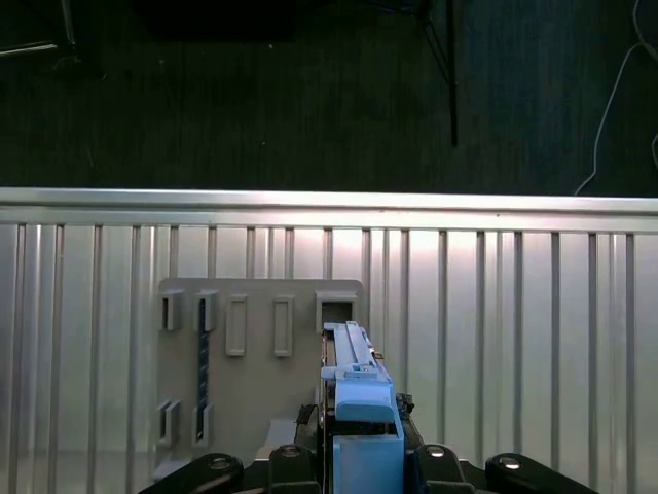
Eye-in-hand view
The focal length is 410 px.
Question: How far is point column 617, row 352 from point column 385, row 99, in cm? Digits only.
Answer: 102

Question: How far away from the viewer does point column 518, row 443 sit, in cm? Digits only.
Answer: 42

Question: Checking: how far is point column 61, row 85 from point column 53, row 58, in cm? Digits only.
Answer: 9

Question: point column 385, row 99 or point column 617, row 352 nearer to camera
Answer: point column 617, row 352

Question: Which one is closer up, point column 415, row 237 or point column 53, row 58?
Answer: point column 415, row 237

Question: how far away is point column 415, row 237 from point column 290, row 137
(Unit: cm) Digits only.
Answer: 91

